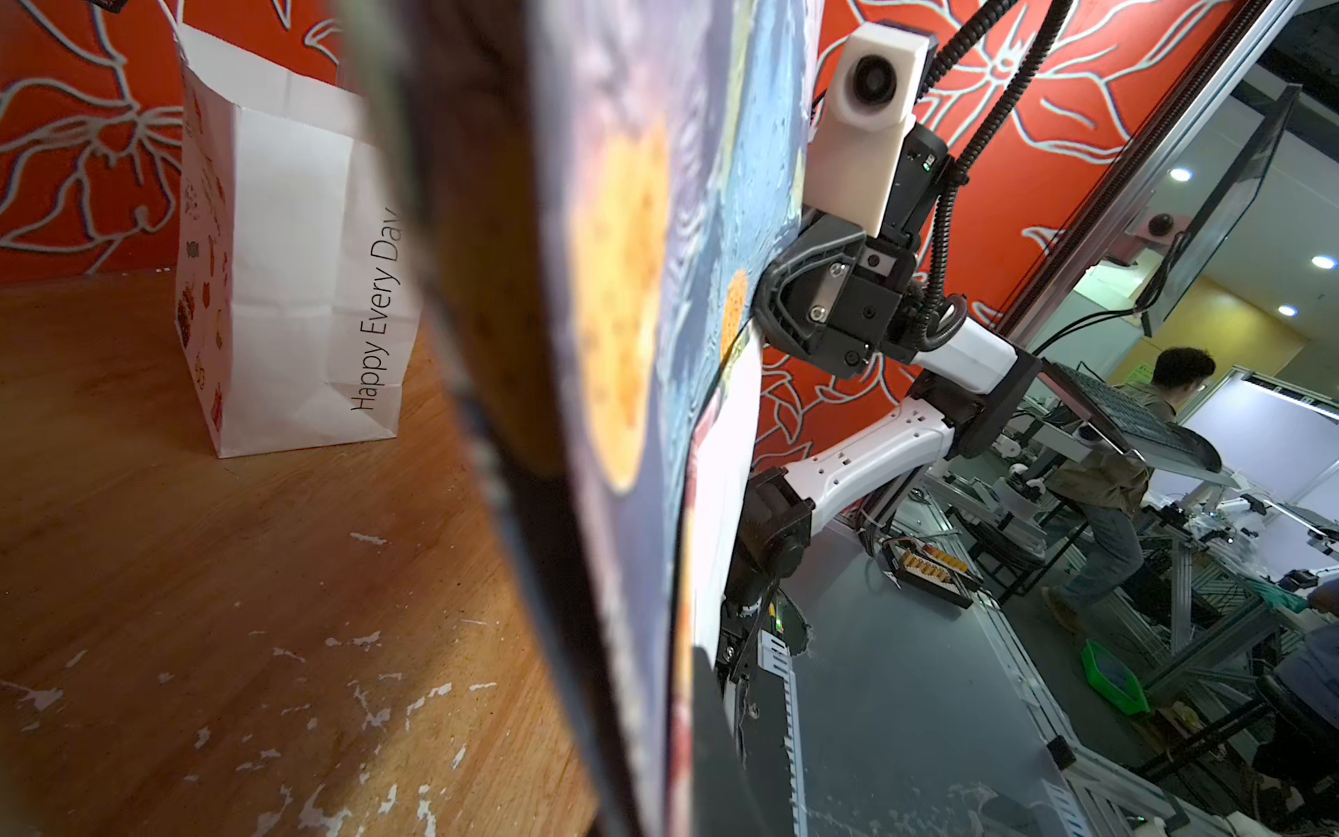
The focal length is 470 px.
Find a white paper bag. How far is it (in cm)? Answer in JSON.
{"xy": [295, 289], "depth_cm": 37.0}
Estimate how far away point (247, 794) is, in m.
0.254
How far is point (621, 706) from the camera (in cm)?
6.5
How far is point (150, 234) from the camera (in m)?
0.557
